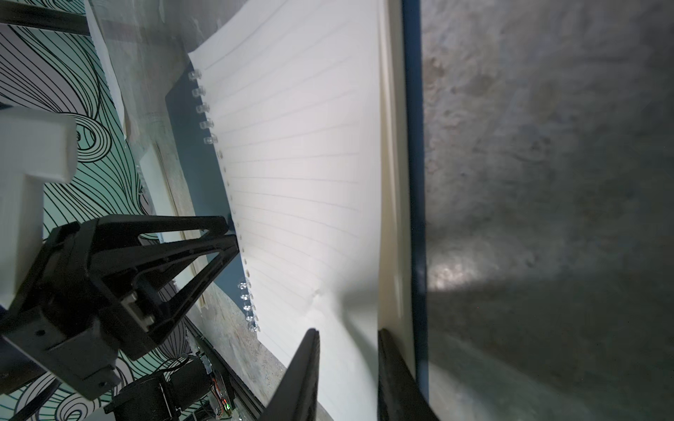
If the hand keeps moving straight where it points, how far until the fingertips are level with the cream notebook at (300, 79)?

Around 1.6 inches forward.

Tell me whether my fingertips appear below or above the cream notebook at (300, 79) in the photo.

The fingertips appear below the cream notebook at (300, 79) in the photo.

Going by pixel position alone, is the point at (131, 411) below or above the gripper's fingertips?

The point at (131, 411) appears below the gripper's fingertips in the image.

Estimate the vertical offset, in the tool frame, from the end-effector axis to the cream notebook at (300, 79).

A correction of 3.5 inches up.

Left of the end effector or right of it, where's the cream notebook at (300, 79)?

Easy: left.

